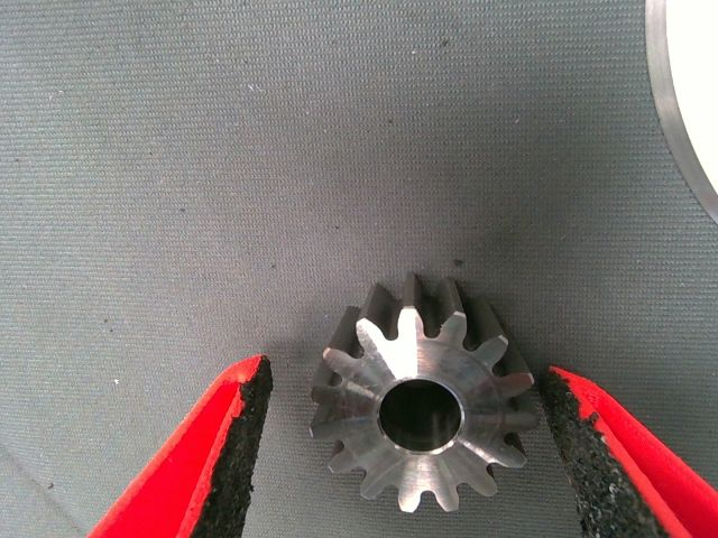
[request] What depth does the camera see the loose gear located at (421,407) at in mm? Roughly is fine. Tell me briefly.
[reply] Close to 85 millimeters.
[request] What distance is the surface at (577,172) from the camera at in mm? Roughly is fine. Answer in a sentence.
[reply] That's 88 millimeters.
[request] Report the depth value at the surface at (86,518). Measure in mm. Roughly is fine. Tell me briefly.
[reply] 129 millimeters, roughly.
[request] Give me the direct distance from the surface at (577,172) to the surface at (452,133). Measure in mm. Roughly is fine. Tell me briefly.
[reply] About 26 millimeters.
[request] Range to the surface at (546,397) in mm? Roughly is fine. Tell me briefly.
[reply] About 95 millimeters.
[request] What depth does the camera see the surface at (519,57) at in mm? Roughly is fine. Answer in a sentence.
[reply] The camera is 84 millimeters from the surface at (519,57).
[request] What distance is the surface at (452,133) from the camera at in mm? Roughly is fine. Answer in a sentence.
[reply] It's 89 millimeters away.
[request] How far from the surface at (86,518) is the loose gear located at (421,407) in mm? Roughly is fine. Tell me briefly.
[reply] Roughly 114 millimeters.
